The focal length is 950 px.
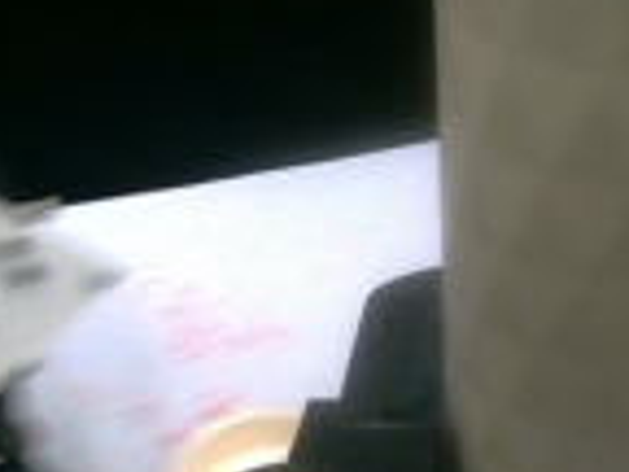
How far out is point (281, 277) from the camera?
43.9 centimetres

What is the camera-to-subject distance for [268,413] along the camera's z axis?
356 millimetres

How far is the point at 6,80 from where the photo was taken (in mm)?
619

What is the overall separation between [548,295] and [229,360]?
334 mm

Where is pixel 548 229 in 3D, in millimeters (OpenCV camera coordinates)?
(15, 0, 60)

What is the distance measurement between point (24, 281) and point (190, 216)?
0.261 meters

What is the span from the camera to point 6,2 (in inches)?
23.70

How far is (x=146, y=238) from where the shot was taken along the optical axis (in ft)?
1.514

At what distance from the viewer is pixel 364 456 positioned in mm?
77

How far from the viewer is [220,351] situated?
39.5 cm

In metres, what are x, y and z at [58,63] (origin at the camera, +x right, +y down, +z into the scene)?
(-0.151, -0.103, 0.625)

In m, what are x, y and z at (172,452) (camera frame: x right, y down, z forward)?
(-0.049, 0.078, 0.347)

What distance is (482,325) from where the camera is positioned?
68mm

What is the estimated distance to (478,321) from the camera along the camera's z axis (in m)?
0.069

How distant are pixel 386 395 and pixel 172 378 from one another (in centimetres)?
30.8

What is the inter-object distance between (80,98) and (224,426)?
13.64 inches
